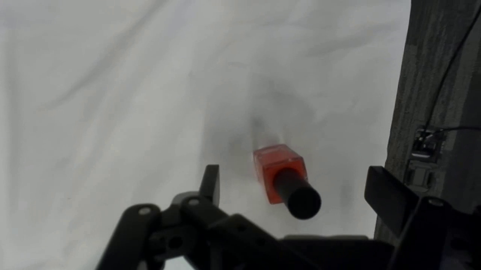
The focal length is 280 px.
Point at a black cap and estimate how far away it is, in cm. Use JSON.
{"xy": [301, 198], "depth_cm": 13.7}
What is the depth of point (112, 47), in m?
0.188
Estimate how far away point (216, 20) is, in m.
0.191
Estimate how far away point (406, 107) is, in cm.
117.9
